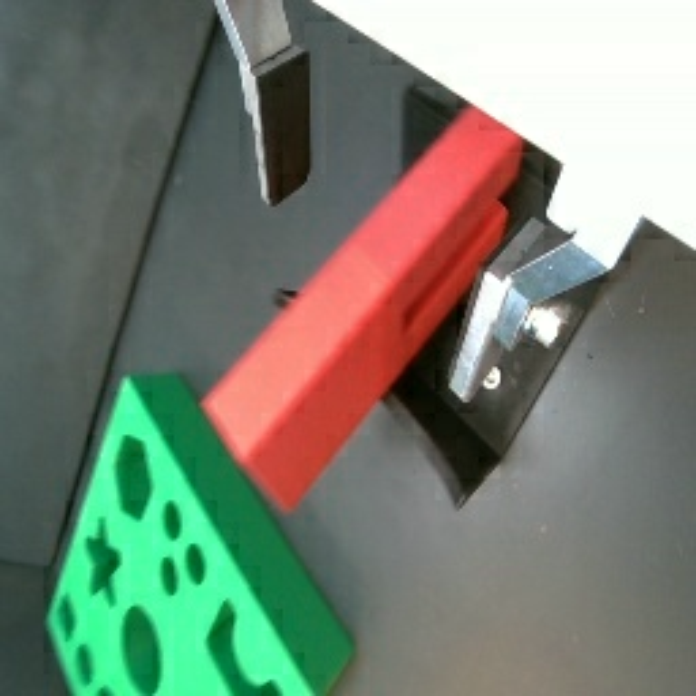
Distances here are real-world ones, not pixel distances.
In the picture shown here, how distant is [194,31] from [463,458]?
1.074 feet

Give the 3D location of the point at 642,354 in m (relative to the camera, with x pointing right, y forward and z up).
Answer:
(0.145, 0.202, -0.001)

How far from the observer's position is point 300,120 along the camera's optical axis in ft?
0.407

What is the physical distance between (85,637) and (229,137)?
0.351 metres

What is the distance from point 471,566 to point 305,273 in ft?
0.591

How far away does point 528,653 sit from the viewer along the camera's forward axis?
0.750 feet

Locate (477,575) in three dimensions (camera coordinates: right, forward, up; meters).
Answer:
(0.079, 0.244, -0.097)

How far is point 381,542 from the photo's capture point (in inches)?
10.85

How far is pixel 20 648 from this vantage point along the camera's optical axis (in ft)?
1.467

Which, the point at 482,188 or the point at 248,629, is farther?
the point at 248,629

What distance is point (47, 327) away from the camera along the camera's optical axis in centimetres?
40.7

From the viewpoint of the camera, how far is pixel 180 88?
1.172 feet

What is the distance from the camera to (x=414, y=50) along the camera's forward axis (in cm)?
8.3

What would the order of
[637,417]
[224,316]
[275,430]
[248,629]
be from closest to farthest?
[275,430] → [637,417] → [248,629] → [224,316]

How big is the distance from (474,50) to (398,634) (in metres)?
0.263

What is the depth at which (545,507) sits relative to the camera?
0.224 metres

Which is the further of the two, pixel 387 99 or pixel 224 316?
pixel 224 316

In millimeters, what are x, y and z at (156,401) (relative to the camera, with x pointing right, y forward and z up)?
(-147, 341, -30)

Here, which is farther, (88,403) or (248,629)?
(88,403)

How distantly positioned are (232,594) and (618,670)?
21.9cm

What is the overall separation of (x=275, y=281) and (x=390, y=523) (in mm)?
154

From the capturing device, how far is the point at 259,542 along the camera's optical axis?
0.991 feet

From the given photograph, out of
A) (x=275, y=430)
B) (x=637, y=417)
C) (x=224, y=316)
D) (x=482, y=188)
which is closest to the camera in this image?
(x=275, y=430)
